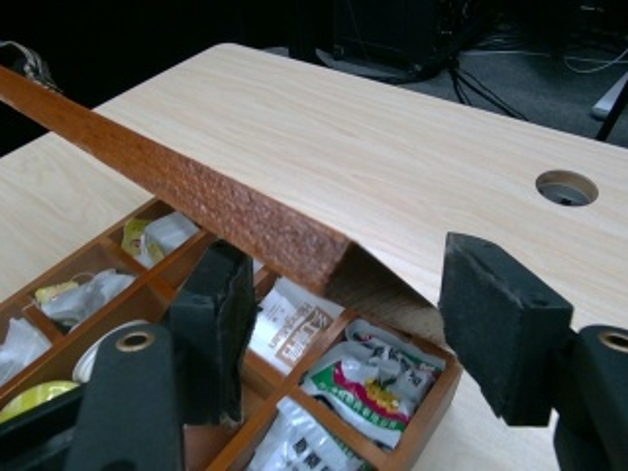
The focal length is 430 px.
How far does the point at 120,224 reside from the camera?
32.3 centimetres

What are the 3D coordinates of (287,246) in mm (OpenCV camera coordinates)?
(-4, 2, 68)

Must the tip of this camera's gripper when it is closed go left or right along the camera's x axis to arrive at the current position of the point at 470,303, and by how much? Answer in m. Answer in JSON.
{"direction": "right", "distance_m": 0.023}

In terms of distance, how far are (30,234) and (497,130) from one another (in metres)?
0.478

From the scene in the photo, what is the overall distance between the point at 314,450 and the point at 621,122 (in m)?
1.653

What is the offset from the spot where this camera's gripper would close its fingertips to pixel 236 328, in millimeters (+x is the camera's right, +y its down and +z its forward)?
(-22, 11, -34)

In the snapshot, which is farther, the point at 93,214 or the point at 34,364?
the point at 93,214

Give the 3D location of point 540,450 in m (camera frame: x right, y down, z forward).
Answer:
(0.126, 0.120, 0.237)

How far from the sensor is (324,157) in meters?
0.440

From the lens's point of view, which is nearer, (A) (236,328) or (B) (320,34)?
(A) (236,328)

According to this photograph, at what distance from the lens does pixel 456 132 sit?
44.8cm

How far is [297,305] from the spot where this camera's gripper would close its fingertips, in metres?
0.162

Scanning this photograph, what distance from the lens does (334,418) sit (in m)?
0.207

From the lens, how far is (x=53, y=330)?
26.2 cm

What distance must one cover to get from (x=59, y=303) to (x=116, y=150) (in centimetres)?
22.3

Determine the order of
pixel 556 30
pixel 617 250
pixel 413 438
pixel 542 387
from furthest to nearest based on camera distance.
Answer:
pixel 556 30, pixel 617 250, pixel 413 438, pixel 542 387

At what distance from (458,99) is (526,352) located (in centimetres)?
167.2

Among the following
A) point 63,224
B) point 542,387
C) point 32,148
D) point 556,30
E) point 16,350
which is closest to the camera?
point 542,387

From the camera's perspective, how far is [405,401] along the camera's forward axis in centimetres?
21.9

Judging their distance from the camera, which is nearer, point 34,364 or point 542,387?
point 542,387

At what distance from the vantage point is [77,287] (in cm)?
28.1

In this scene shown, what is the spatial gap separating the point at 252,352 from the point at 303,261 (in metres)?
0.191

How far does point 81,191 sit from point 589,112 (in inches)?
62.64

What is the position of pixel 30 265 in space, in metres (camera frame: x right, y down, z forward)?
(-0.253, 0.027, 0.376)

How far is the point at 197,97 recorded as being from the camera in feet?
1.833

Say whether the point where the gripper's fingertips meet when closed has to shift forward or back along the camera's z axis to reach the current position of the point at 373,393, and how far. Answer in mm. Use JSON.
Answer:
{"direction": "forward", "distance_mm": 107}

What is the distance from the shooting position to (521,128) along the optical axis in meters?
0.442
